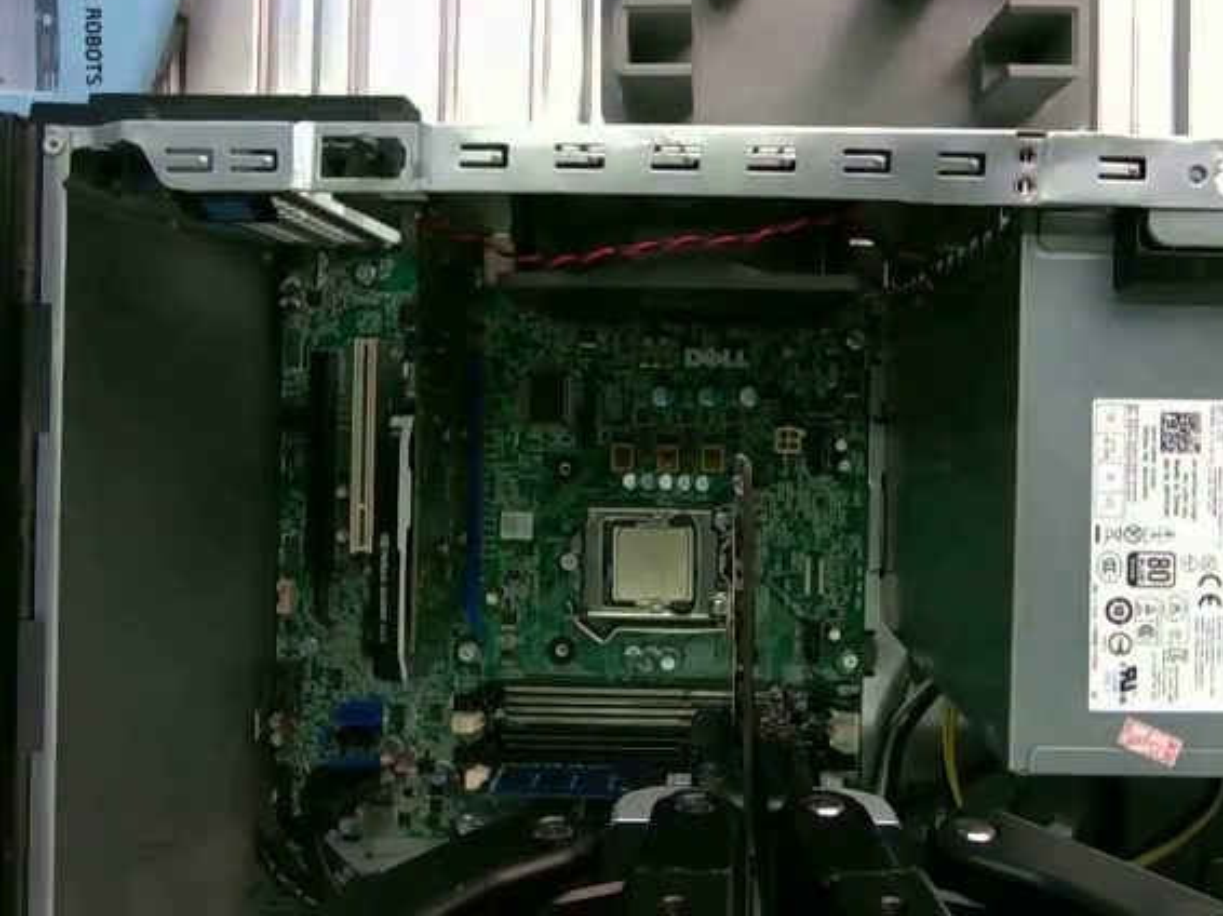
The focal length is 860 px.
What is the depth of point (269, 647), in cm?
34.5
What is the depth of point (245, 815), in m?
0.331
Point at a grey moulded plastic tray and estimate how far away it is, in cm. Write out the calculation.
Location: (794, 3)
Endpoints: (597, 3), (1090, 3)
Size in pixels = 1090 - 597 = 493 px
True size ~ 19.7 cm
Distance = focal length * true size / size in pixels = 860 * 19.7 / 493 = 34.4 cm
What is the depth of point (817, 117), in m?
0.362
